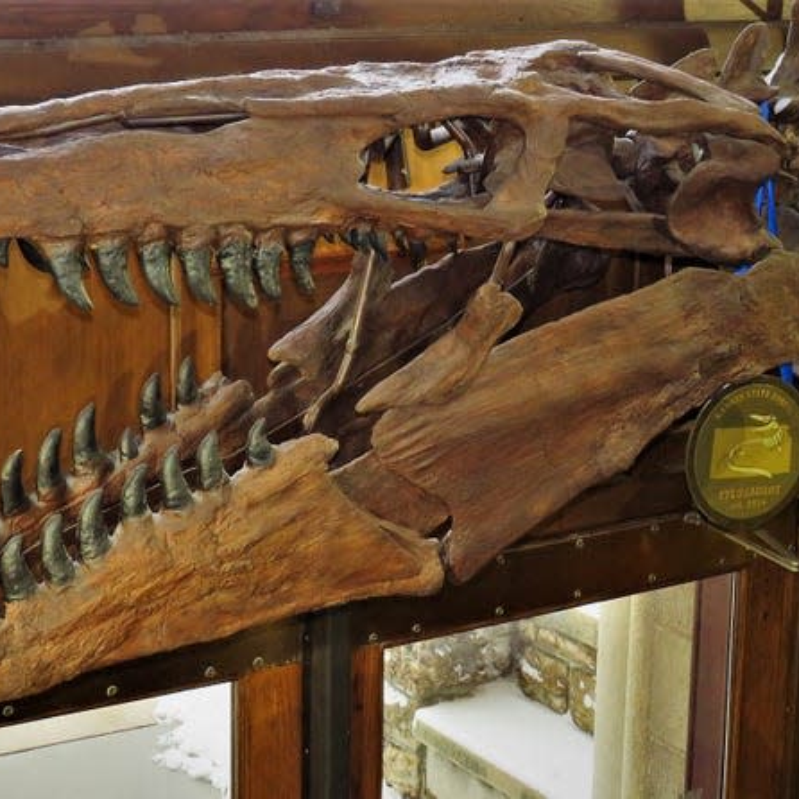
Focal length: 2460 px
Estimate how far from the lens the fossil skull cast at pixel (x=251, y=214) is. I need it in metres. 2.05 m
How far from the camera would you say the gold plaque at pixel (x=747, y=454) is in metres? 2.66 m
